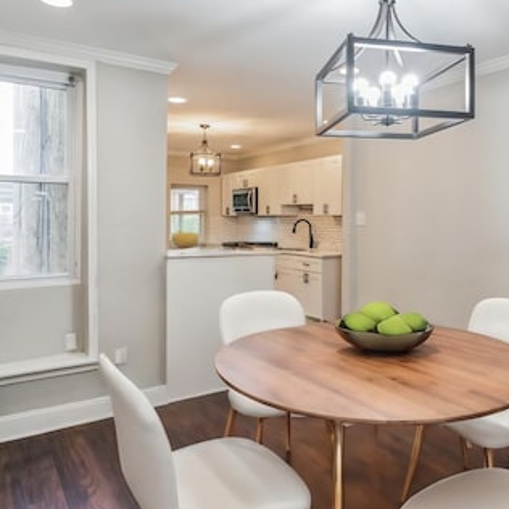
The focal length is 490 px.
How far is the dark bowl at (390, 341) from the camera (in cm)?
182.4
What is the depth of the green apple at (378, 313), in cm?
197.5
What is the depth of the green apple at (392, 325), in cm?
183.7
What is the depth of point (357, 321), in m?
1.919
